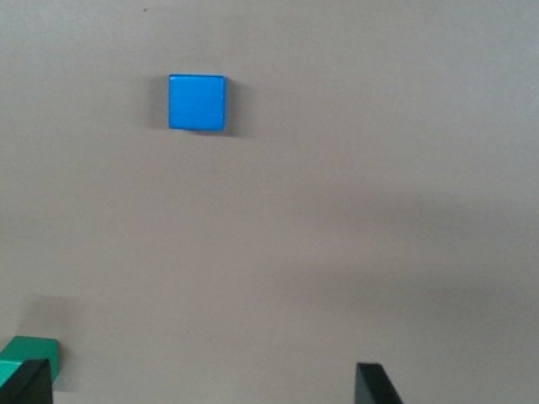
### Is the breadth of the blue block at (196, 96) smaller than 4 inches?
Yes.

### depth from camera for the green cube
Roughly 22.0 inches.

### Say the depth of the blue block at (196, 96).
Roughly 18.3 inches.

